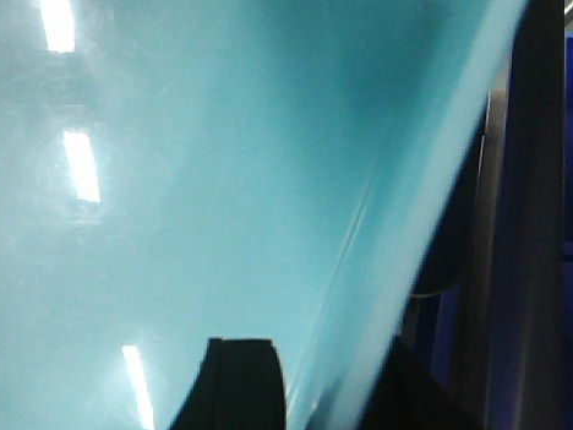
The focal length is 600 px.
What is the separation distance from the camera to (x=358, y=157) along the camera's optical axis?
0.599ft

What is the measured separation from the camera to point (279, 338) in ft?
0.608

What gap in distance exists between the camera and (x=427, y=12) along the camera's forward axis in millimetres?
183

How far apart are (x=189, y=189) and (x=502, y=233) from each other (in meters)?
0.225

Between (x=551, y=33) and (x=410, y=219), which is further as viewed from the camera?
(x=551, y=33)

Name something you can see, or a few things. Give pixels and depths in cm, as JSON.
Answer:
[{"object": "pale blue bin", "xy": [154, 185], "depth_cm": 19.1}]

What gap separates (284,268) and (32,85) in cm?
9.9

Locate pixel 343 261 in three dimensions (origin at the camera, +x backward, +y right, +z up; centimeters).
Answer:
(-17.3, 1.6, -1.3)

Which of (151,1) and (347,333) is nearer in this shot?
(347,333)

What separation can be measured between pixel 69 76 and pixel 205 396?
0.136 metres

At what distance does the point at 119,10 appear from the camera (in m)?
0.190

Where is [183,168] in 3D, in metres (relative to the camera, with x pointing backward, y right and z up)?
(-0.191, -0.033, 0.015)

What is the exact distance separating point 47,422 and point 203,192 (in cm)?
9.0

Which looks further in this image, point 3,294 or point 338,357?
point 3,294

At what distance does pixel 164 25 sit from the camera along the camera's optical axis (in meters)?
0.190

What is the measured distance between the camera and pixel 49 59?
19.2 centimetres

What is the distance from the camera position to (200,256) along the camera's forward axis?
0.626 ft

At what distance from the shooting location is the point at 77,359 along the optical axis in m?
0.195
